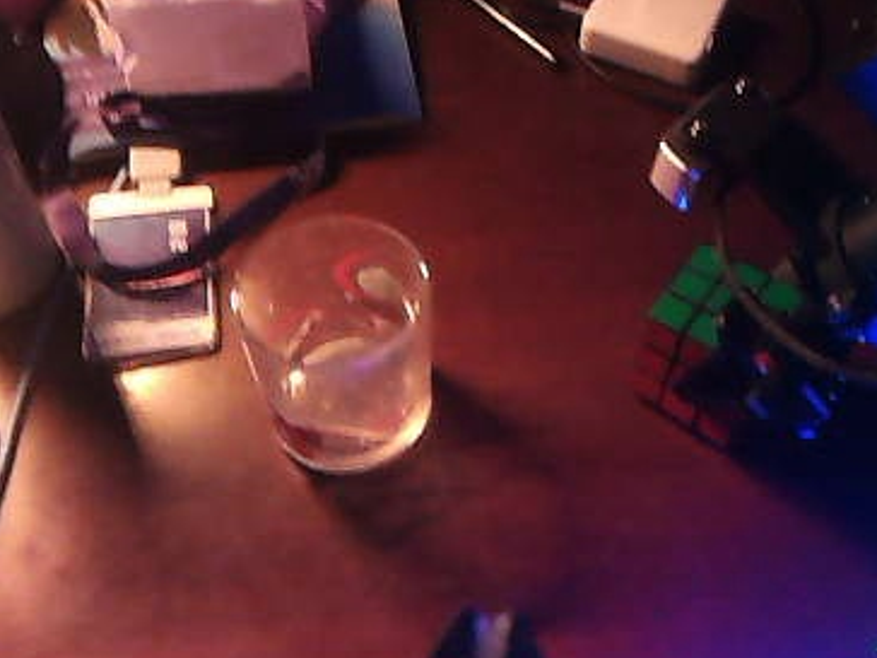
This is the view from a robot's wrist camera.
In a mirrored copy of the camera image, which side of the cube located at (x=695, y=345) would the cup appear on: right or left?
Right.
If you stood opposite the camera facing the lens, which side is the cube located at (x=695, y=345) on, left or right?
Left.
